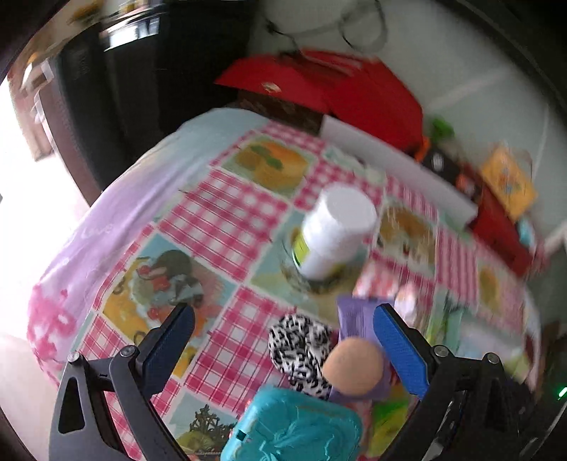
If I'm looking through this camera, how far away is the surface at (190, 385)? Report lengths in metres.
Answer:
roughly 0.156 metres
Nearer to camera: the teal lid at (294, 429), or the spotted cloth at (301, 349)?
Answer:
the teal lid
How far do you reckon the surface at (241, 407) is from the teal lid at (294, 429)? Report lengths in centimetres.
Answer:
roughly 9.0 centimetres
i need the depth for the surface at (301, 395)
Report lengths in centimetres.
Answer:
roughly 11.1 centimetres
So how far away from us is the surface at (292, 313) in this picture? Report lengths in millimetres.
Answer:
roughly 211 millimetres
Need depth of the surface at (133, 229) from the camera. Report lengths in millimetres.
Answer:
roughly 214 millimetres
